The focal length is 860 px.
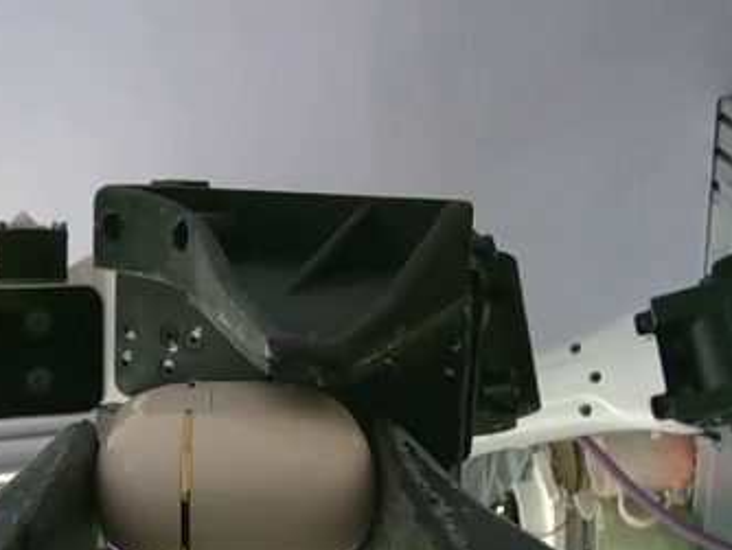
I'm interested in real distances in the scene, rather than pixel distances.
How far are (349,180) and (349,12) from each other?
0.139 metres

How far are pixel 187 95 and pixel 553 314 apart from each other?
1.264 feet

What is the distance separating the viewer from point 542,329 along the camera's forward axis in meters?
0.822

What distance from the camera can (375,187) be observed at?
2.458 feet

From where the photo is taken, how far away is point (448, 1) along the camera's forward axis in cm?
68.6

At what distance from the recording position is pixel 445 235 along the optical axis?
0.187 metres

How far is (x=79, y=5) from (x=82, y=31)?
0.020 metres

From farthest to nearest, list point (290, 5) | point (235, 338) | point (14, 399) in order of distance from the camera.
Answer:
1. point (290, 5)
2. point (14, 399)
3. point (235, 338)

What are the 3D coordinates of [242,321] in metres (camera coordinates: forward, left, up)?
(0.150, 0.022, -0.008)

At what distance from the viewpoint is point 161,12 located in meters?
0.672

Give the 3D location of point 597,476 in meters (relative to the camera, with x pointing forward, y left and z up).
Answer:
(0.936, -0.244, -0.215)

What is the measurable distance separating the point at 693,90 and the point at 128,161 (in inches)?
18.38

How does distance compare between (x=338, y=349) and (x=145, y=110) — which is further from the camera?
(x=145, y=110)

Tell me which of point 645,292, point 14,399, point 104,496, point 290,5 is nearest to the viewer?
point 104,496

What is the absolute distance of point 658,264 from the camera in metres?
0.800

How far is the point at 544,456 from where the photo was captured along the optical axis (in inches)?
57.65

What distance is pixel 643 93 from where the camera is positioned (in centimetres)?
72.8

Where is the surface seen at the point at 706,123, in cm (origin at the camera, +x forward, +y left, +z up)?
(74.3, -27.6, 12.3)

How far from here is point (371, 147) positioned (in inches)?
28.89

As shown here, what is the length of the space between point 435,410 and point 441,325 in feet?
0.081

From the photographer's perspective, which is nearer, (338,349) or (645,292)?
(338,349)

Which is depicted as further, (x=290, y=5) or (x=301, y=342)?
(x=290, y=5)

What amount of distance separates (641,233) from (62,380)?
0.628 metres
